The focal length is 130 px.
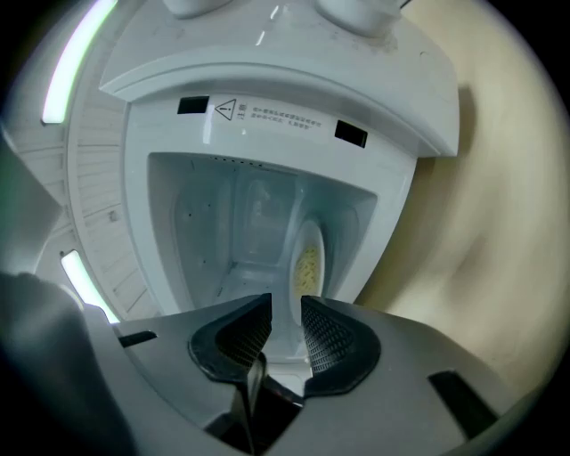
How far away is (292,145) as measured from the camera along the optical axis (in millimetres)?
84

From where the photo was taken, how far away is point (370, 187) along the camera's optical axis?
0.098m

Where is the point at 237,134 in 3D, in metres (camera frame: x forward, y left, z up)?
(0.079, 0.034, 0.064)

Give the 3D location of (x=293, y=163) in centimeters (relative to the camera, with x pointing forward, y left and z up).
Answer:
(9.0, -0.5, 4.5)

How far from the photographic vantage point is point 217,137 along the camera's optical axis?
78 mm

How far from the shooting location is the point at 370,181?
0.316ft

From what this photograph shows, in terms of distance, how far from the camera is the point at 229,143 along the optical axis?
0.266 ft

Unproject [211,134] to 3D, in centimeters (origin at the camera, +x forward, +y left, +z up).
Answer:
(7.7, 5.3, 6.7)

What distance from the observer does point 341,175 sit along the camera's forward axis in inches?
3.71

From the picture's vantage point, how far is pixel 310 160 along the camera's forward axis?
8.9 centimetres

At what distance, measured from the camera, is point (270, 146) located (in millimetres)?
84

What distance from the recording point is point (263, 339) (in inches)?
3.64
